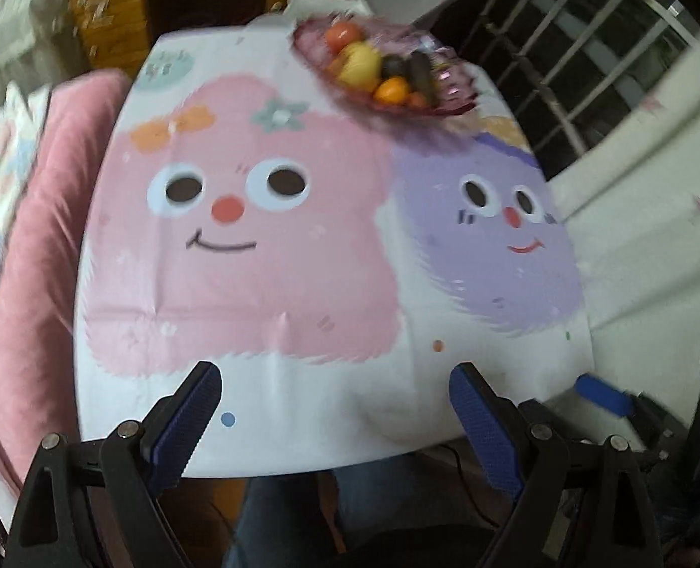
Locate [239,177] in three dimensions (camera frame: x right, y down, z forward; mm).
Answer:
(-118, -115, 306)

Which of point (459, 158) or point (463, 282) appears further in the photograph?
point (459, 158)

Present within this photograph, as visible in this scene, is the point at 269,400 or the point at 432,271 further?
the point at 432,271

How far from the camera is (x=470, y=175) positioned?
0.394 metres

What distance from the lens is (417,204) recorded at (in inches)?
13.86

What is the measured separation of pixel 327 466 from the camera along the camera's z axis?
0.248 meters

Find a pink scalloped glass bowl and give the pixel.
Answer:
[449,93]

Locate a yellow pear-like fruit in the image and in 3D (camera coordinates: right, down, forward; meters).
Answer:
(360, 64), at (0.016, -0.258, 0.298)

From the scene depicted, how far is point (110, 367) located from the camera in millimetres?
219

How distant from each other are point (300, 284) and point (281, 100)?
257 millimetres

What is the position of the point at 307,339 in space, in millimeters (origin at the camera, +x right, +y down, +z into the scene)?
(-39, 51, 277)

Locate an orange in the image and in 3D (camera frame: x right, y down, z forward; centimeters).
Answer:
[392,89], at (5.5, -23.6, 32.2)

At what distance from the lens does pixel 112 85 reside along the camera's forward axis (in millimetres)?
451

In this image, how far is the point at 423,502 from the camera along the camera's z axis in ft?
1.072

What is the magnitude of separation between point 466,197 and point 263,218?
0.258 metres

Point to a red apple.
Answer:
(343, 34)

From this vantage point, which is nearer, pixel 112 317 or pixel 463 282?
pixel 112 317

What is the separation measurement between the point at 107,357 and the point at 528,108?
2.916ft

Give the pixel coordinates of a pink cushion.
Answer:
(42, 244)

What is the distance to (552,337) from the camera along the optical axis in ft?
1.164

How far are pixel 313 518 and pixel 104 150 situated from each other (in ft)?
2.644

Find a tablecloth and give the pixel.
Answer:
(283, 384)

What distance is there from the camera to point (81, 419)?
194 millimetres
